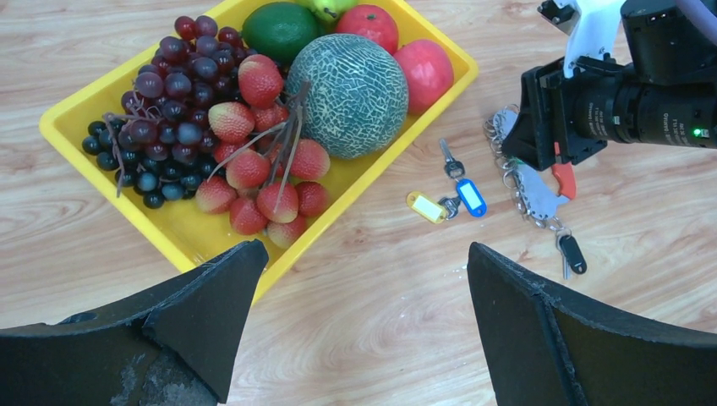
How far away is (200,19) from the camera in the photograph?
33.4cm

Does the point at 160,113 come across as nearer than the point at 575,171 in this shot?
Yes

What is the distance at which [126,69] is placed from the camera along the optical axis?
337mm

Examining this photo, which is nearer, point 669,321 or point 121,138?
point 121,138

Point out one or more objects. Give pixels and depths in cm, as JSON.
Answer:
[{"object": "yellow tray", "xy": [182, 233], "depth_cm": 35.9}, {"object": "tabletop", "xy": [363, 355], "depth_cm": 35.9}]

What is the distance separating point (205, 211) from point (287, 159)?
3.74 inches

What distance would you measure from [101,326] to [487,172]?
0.436 metres

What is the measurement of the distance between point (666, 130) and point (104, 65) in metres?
0.538

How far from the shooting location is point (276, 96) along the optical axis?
310mm

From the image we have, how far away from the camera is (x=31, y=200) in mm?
346

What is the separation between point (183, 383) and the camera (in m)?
0.088

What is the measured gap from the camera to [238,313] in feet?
0.413

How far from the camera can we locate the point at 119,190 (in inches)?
11.86

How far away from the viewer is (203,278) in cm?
10.1

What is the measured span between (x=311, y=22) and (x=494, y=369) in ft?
1.278

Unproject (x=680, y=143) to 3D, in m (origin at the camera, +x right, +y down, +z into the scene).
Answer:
(0.232, -0.047, 0.266)

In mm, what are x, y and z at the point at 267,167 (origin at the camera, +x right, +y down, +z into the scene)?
(-87, -35, 327)

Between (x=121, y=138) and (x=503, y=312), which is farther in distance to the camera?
(x=121, y=138)
